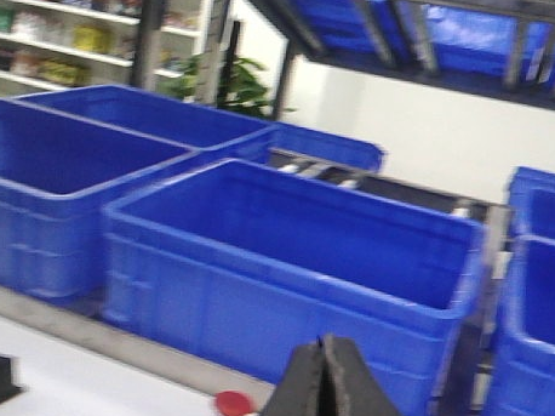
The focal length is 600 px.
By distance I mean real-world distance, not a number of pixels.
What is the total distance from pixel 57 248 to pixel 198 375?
0.233 m

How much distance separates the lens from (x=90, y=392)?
0.661 metres

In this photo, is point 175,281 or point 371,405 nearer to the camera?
point 371,405

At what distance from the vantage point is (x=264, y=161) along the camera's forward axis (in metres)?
1.239

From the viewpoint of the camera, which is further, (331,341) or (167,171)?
(167,171)

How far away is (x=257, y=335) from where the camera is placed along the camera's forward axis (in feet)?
2.199

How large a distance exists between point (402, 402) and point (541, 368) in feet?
0.479

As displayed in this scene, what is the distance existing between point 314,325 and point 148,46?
44.61 inches

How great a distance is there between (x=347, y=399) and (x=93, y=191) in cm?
71.8

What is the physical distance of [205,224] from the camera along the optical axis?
3.080ft

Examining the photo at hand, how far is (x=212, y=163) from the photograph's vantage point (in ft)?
3.340

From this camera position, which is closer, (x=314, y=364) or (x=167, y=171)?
(x=314, y=364)

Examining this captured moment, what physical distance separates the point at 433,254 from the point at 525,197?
28.6 centimetres

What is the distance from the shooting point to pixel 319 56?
8.358ft

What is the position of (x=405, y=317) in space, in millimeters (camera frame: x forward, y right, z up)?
(591, 128, -110)

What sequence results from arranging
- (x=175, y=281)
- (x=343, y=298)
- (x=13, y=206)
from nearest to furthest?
(x=343, y=298) → (x=175, y=281) → (x=13, y=206)

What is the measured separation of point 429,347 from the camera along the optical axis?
0.590m

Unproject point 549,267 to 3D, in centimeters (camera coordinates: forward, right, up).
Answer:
(82.2, 38.3, -8.4)

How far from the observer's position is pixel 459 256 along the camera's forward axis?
2.817 feet

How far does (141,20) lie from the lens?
1558mm

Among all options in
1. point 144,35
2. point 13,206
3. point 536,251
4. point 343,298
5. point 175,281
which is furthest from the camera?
point 144,35

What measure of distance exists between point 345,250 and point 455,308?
1.124 ft

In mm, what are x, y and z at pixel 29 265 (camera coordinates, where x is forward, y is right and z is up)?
(772, -310, -72)
